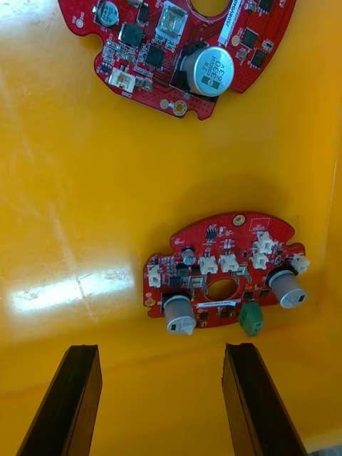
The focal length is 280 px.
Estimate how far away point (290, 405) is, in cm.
15.7
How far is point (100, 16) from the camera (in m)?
0.091
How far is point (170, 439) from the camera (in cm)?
15.1
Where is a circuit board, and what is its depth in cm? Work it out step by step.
Position in the image: (249, 251)
Opposite edges: (144, 304), (290, 239)
Size in pixels = √((290 - 144)² + (304 - 239)²) = 160 px
True size ≈ 8.9 cm
Distance = focal length · true size / size in pixels = 280 · 8.9 / 160 = 15.6 cm
